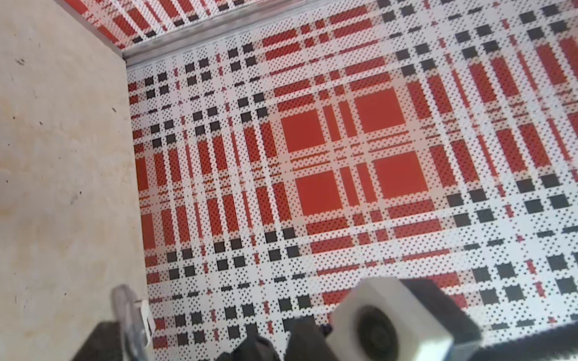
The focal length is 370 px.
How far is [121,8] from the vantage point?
65.6 centimetres

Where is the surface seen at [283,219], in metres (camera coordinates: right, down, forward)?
(-0.017, 0.064, 0.732)

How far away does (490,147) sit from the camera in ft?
2.345

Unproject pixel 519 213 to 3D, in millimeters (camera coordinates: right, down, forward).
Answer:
(345, 40, 700)

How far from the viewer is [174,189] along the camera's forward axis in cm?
75.8

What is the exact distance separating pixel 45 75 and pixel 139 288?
0.368 meters

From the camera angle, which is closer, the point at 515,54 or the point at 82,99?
the point at 82,99

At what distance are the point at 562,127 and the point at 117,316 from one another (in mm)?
776

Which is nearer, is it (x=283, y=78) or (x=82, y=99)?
(x=82, y=99)

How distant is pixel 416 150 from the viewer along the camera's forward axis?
725 mm

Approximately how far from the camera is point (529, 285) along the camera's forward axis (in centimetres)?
68.8

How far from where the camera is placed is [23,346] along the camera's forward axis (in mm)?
372

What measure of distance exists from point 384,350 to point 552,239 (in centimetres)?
63.5

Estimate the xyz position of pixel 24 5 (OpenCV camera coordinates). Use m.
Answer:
(-0.369, -0.227, 0.438)

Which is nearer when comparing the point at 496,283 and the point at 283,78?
the point at 496,283

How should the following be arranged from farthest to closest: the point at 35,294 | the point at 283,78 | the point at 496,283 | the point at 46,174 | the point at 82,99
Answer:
the point at 283,78 → the point at 496,283 → the point at 82,99 → the point at 46,174 → the point at 35,294

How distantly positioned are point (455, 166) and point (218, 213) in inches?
16.47

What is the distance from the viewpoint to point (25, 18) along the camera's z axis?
0.439m

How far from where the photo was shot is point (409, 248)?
70.8 centimetres

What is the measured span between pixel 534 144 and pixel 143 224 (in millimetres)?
703

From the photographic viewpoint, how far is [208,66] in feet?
2.576

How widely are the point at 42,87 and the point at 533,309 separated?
780 millimetres

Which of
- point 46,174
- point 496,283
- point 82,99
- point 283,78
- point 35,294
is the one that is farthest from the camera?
point 283,78
